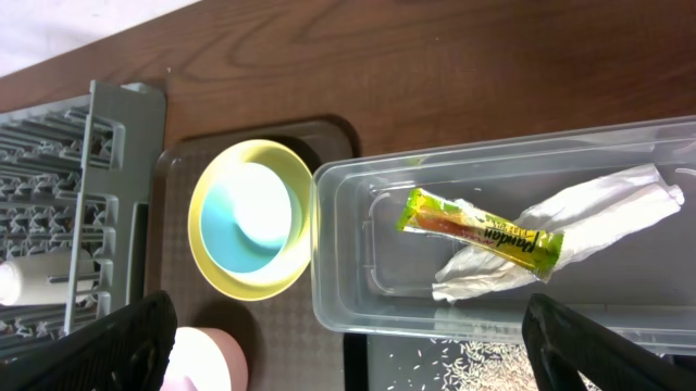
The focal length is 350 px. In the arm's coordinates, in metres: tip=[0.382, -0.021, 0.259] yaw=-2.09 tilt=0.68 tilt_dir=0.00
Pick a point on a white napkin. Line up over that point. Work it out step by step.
White napkin: at (612, 205)
Where the gripper would land: (448, 270)
Offset right in the image ≈ 0.127 m
Offset up in the image ≈ 0.053 m
Image right, in the arm's axes = (cos(yaw), sin(yaw)) = (cos(-2.09), sin(-2.09)) = (-0.496, -0.868)
Image up, in the arm's axes = (-sin(yaw), cos(yaw)) = (0.868, -0.496)
Move = offset right · image right + offset up · image up = 0.127 · (-0.496, -0.868) + 0.053 · (0.868, -0.496) = (-0.017, -0.137) m
New position = tip + move = (0.382, -0.021) + (-0.017, -0.137) = (0.365, -0.158) m
Distance to move = √((-0.017)² + (-0.137)²) = 0.138 m
Lined up to begin with (within 0.02 m)? 0.138 ≥ 0.02, so no
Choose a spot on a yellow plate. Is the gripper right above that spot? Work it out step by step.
Yellow plate: at (264, 152)
Where the gripper would land: (448, 270)
Offset right in the image ≈ -0.205 m
Offset up in the image ≈ 0.131 m
Image right, in the arm's axes = (cos(yaw), sin(yaw)) = (cos(-2.09), sin(-2.09)) = (-0.496, -0.868)
Image up, in the arm's axes = (-sin(yaw), cos(yaw)) = (0.868, -0.496)
Move = offset right · image right + offset up · image up = -0.205 · (-0.496, -0.868) + 0.131 · (0.868, -0.496) = (0.215, 0.113) m
New position = tip + move = (0.382, -0.021) + (0.215, 0.113) = (0.597, 0.092) m
Distance to move = √(0.215² + 0.113²) = 0.243 m
Lined up (within 0.02 m)? 0.243 ≥ 0.02, so no
